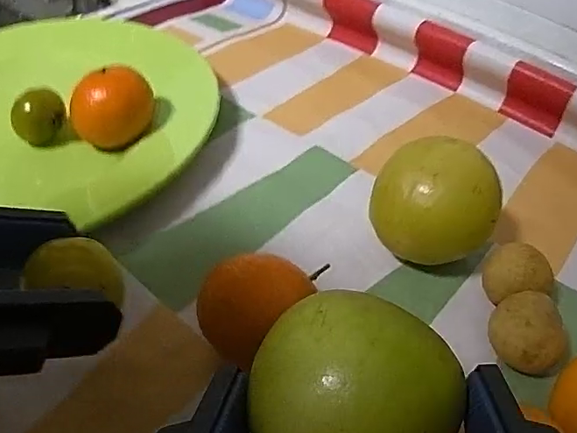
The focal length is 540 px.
Moving from the large green apple at column 356, row 398 to the small green tomato at column 37, row 116, does the horizontal pixel coordinate increase?
A. no B. yes
A. no

Of the large green apple at column 356, row 398 and the small green tomato at column 37, row 116, is the large green apple at column 356, row 398 the one that isn't nearer the camera?
A. no B. yes
A. no

If the large green apple at column 356, row 398 drifted to the right in the image and the yellow-green tomato at column 79, row 265 didn't move, would the two get closer horizontally?
A. yes B. no
B. no

From the camera's view, would pushing the yellow-green tomato at column 79, row 265 on its right side make it slide toward the yellow-green fruit at column 435, row 199?
A. yes B. no
B. no

Suppose someone insists the small green tomato at column 37, row 116 is not closer to the camera than the yellow-green tomato at column 79, row 265. Are they right or wrong?
A. right B. wrong
A. right

If a hand at the photo's centre reaches for the yellow-green fruit at column 435, row 199, does it go right or left?
A. right B. left
A. right

